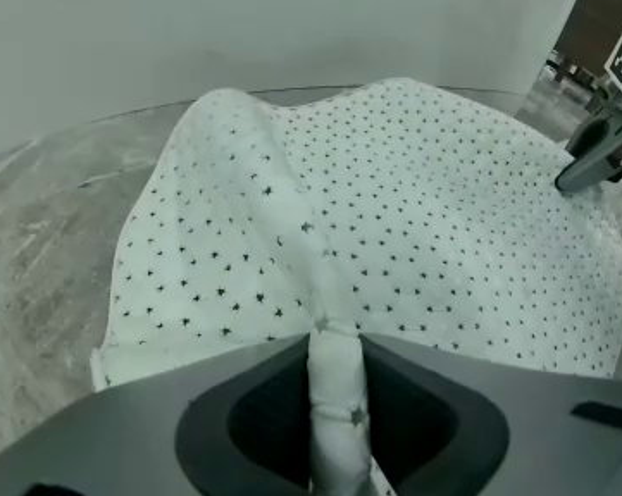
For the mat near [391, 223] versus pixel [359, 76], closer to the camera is the mat near [391, 223].
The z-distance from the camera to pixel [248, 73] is 27.3cm.
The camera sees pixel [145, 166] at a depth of 19.7cm.
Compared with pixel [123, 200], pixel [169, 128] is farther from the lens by 6.3cm.
